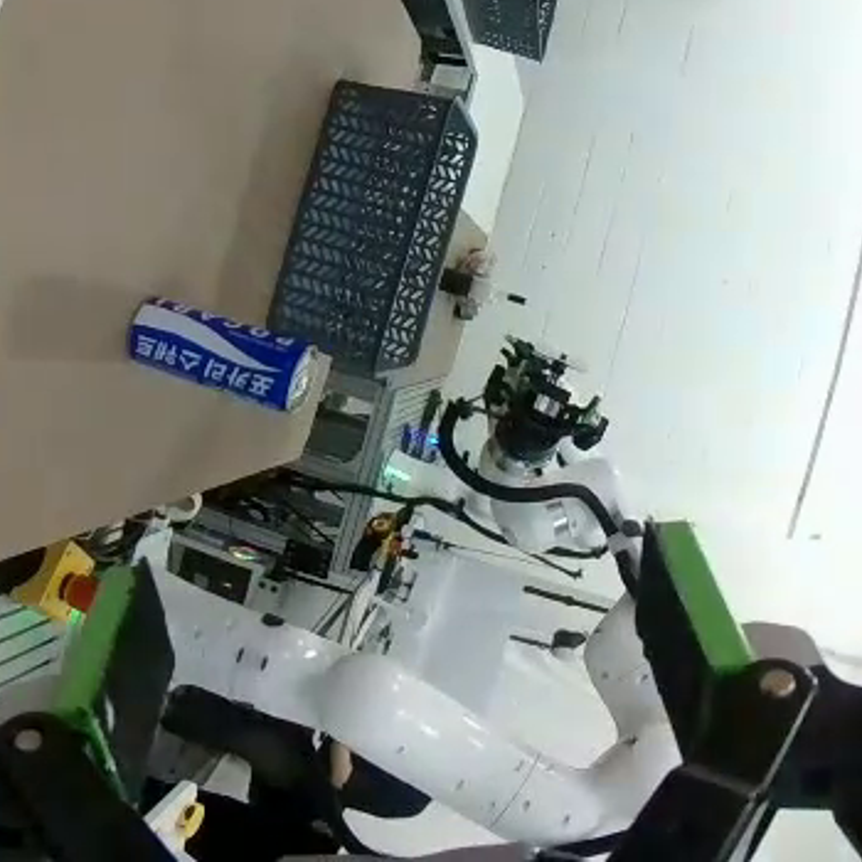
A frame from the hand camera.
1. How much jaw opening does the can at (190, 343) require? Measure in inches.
1.9 in
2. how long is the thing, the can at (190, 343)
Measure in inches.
5.6 in
